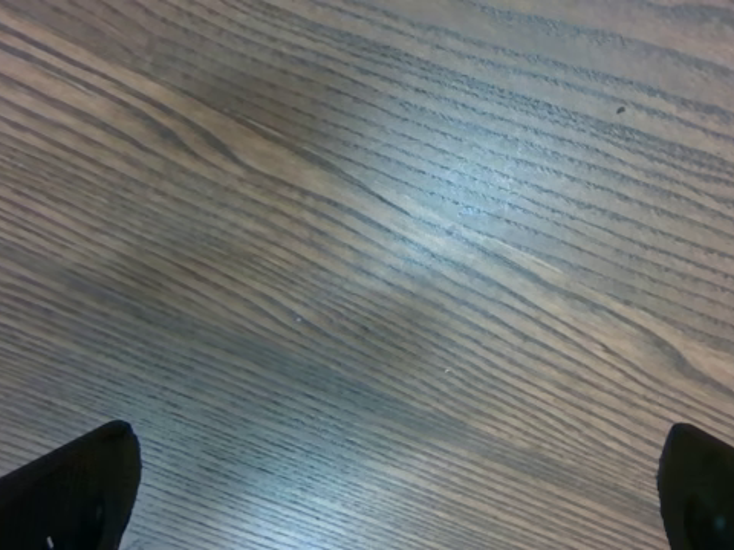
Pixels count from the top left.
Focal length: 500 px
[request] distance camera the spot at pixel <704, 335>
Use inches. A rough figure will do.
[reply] Somewhere near 8 inches.
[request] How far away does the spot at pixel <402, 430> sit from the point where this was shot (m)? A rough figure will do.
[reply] Around 0.20 meters.
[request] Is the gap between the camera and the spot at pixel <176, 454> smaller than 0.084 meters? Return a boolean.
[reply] False
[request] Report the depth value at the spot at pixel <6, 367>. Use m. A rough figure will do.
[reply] It's roughly 0.18 meters from the lens.
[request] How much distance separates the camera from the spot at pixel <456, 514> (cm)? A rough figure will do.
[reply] Roughly 21 centimeters.
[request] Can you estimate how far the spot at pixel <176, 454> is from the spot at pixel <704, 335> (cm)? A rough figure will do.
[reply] ~22 centimeters
